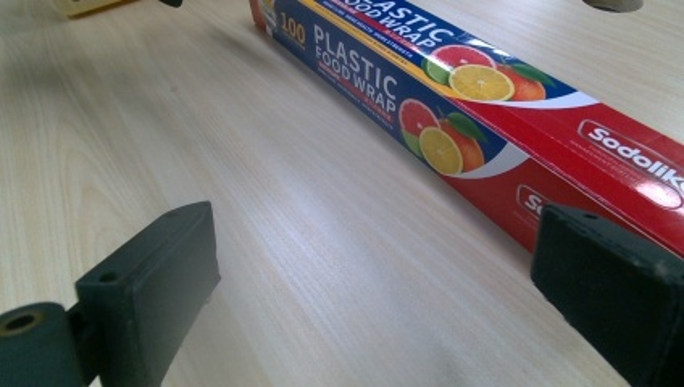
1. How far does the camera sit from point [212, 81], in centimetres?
27.6 centimetres
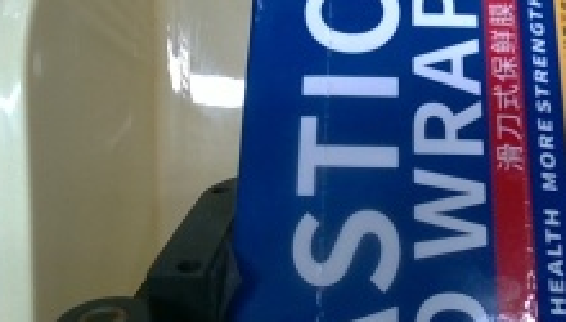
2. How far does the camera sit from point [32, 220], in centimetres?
14.9 centimetres
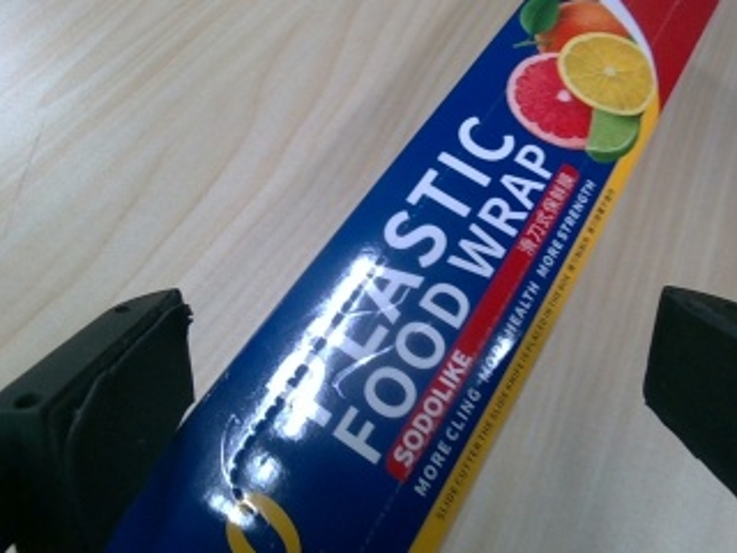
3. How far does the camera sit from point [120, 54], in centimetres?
18.7 centimetres
